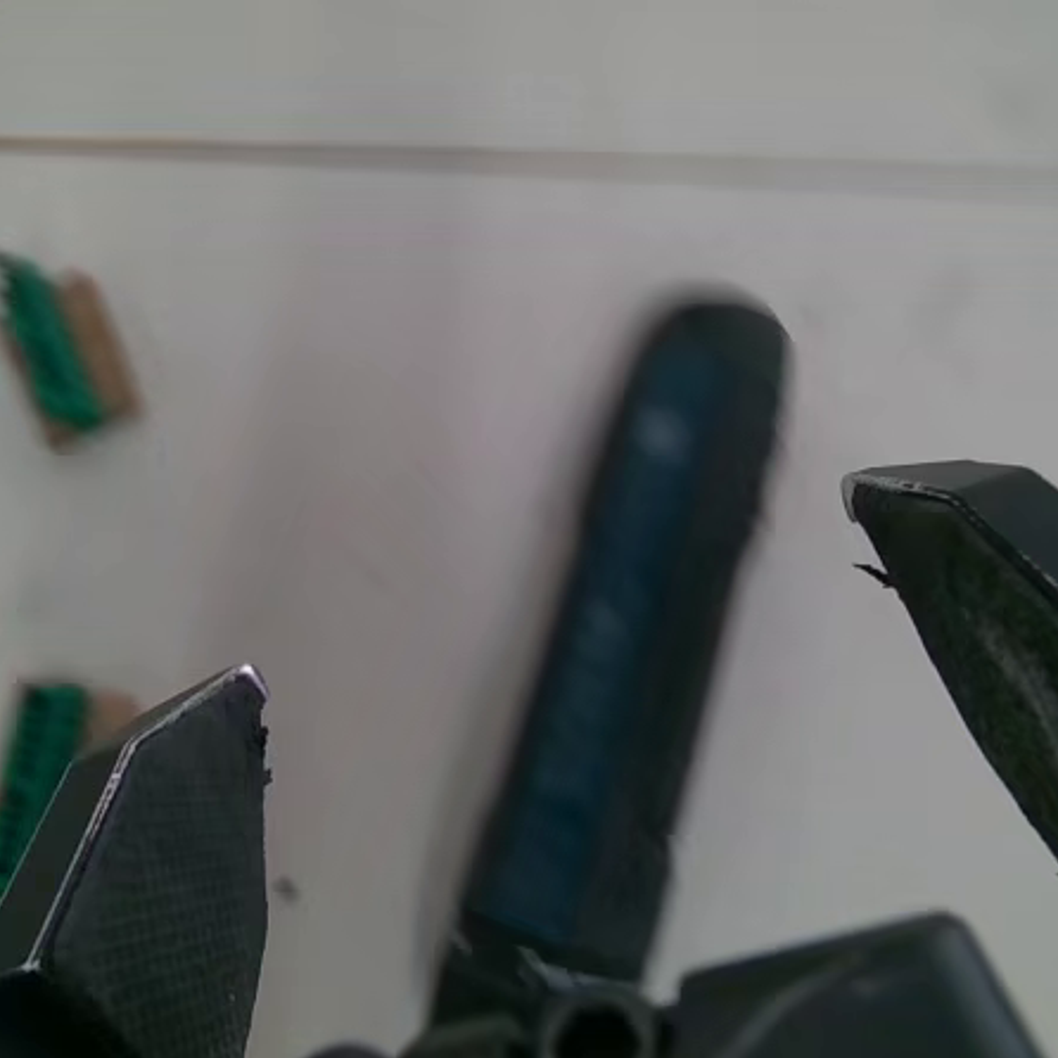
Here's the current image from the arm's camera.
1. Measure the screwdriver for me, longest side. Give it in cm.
14.3 cm
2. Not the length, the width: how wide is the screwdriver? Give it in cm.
3.3 cm
